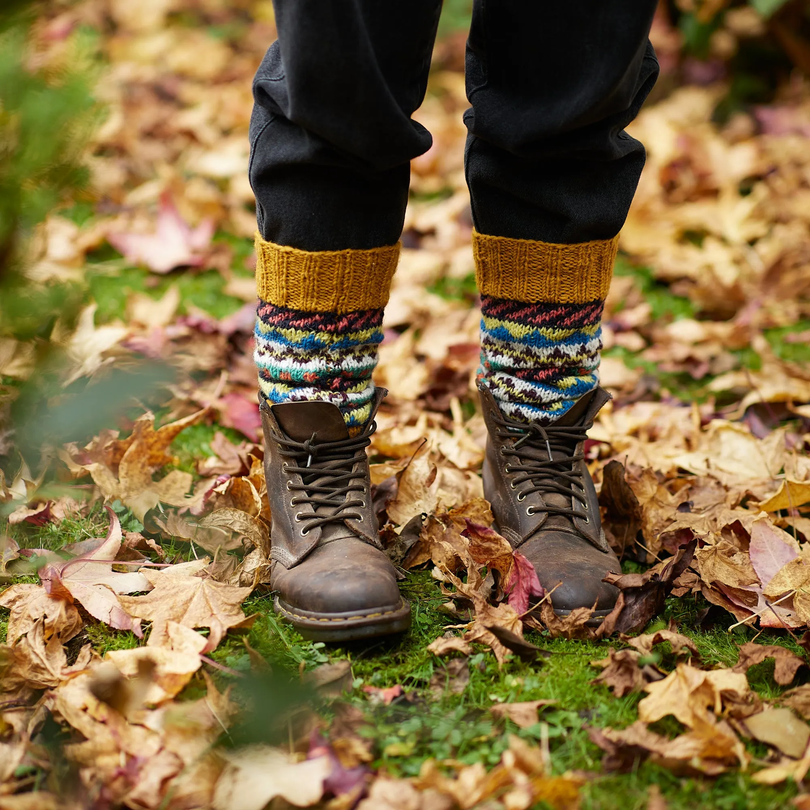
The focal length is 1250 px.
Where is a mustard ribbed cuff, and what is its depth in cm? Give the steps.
Pixel: (324, 277)
Edges: (256, 275), (390, 278)
Apparent size = √((390 - 256)² + (278 - 275)²) = 134 px
Actual size ≈ 11.1 cm
Distance from the camera = focal length × actual size / apparent size = 1250 × 11.1 / 134 = 103.5 cm
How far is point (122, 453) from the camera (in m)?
1.240
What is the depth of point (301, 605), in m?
1.004
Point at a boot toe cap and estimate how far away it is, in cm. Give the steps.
Pixel: (341, 580)
Edges: (273, 585), (394, 577)
Apparent size = √((394 - 273)² + (585 - 577)²) = 121 px
Actual size ≈ 9.7 cm
Distance from the camera = focal length × actual size / apparent size = 1250 × 9.7 / 121 = 100.2 cm
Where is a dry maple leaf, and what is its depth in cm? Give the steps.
Pixel: (672, 752)
Edges: (591, 739), (747, 754)
Apparent size = √((747 - 591)² + (754 - 739)²) = 157 px
Actual size ≈ 11.1 cm
Distance from the camera = focal length × actual size / apparent size = 1250 × 11.1 / 157 = 88.4 cm
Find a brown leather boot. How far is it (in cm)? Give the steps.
Pixel: (326, 527)
Edges: (299, 403), (348, 639)
Apparent size = √((348 - 299)² + (639 - 403)²) = 241 px
Actual size ≈ 20.3 cm
Distance from the camera = focal length × actual size / apparent size = 1250 × 20.3 / 241 = 105.3 cm
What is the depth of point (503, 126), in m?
1.013
